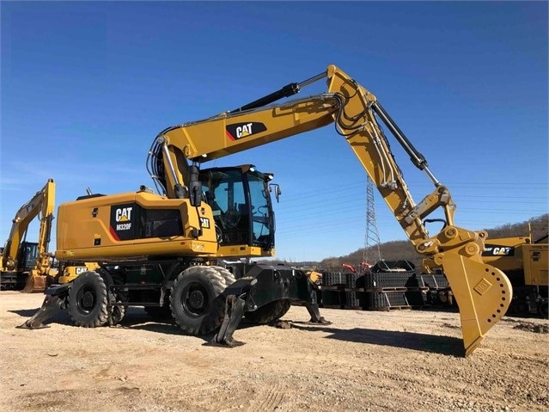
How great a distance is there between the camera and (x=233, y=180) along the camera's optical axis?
10.3 metres

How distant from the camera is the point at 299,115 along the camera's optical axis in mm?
9508

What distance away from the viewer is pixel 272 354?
23.6ft

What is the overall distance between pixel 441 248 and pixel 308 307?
391cm

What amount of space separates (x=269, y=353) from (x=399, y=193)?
3539 mm

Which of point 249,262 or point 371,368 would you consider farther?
point 249,262

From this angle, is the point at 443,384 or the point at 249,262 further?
the point at 249,262

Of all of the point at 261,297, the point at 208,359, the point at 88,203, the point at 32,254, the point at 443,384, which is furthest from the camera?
the point at 32,254

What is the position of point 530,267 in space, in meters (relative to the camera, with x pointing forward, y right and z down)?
(13.84, 7.57, 1.83)

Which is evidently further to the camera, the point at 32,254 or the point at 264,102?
the point at 32,254

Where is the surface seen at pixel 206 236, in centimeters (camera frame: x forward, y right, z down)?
(974, -141, 63)

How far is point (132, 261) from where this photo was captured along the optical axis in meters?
10.5

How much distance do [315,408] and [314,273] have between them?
42.3 feet

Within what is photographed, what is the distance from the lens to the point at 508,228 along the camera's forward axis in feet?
153

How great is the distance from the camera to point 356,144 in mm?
8859

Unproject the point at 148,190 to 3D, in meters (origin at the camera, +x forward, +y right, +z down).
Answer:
(10.65, -2.87, -0.35)

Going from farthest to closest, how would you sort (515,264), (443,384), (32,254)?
(32,254), (515,264), (443,384)

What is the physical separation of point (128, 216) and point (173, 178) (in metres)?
1.31

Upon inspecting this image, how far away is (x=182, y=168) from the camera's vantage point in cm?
1086

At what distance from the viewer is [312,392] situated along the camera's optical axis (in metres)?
5.05

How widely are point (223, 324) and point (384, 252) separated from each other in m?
66.4

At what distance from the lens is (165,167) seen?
10781 millimetres

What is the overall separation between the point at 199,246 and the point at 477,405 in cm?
610
